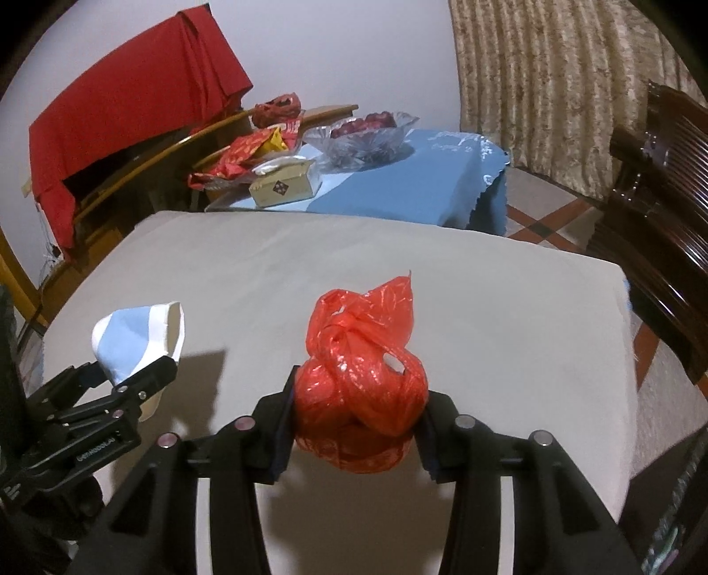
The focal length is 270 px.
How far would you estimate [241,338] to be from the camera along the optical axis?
0.260 meters

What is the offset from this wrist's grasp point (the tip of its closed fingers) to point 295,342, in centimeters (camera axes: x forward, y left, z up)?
(11.5, 5.6, -0.1)

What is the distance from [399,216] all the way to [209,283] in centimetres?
28.4

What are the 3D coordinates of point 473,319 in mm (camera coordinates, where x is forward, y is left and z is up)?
(222, -103, -16)

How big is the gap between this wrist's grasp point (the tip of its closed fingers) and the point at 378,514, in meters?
0.099

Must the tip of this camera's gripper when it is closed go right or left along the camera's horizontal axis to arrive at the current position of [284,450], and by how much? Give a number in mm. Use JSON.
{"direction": "left", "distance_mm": 24}

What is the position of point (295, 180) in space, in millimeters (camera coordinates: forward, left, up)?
(434, 104, 212)

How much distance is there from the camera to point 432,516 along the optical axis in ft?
0.407

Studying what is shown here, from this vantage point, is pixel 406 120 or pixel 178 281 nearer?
pixel 178 281

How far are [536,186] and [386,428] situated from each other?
194.1cm

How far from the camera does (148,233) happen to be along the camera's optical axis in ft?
2.039

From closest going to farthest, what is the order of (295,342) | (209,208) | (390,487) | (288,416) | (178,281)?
(288,416), (390,487), (295,342), (178,281), (209,208)

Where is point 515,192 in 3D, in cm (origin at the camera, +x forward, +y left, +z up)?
(135.0, -97.5, 66.3)

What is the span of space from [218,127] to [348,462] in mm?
1255

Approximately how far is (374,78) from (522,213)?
1308mm

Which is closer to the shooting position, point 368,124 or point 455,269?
point 455,269

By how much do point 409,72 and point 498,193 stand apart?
148.8 centimetres

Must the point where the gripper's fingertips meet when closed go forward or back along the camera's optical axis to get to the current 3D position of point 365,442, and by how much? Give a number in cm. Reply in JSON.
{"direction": "back", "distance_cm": 4.3}

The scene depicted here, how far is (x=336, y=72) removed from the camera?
1.260 m

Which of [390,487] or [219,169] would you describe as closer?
[390,487]

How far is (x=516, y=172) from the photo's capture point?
155.9 cm

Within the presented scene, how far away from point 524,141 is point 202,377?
223.7 centimetres

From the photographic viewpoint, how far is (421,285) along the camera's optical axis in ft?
0.859

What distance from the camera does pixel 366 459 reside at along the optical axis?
0.088 metres

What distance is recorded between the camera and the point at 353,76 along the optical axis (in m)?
1.320

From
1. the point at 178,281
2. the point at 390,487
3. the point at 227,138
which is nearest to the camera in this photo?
the point at 390,487

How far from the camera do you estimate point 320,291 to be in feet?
0.935
